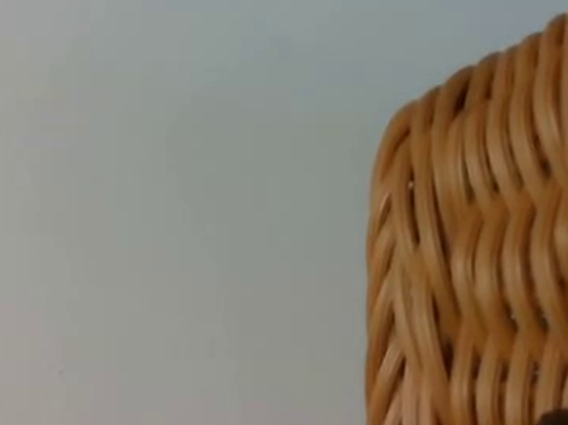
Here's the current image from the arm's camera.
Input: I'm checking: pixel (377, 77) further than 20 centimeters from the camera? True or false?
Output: True
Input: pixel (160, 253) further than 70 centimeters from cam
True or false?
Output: False
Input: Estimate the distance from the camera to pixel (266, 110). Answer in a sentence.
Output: From the lens, pixel (266, 110) is about 35.4 centimeters away.
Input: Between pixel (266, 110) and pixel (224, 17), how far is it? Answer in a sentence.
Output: From pixel (224, 17) to pixel (266, 110) it is 3.8 centimeters.
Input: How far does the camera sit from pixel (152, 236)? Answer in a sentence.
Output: The distance from the camera to pixel (152, 236) comes out to 31.8 centimeters.
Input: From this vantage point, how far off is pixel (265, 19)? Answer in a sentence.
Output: Judging by eye, pixel (265, 19) is 36.4 centimeters from the camera.
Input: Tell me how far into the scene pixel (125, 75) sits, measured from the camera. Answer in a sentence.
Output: The distance between the lens and pixel (125, 75) is 33.0 centimeters.
